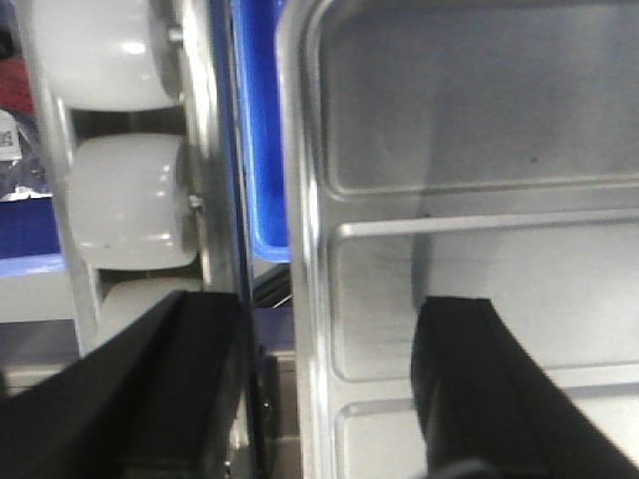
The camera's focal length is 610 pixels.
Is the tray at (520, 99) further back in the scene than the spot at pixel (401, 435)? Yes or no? no
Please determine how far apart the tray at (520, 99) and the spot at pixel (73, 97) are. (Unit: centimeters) 8.4 centimeters
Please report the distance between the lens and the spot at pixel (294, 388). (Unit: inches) 6.5 inches
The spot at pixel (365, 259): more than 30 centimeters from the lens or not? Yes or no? no
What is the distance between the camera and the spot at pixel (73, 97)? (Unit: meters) 0.117 meters
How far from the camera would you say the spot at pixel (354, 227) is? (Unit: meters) 0.116 meters
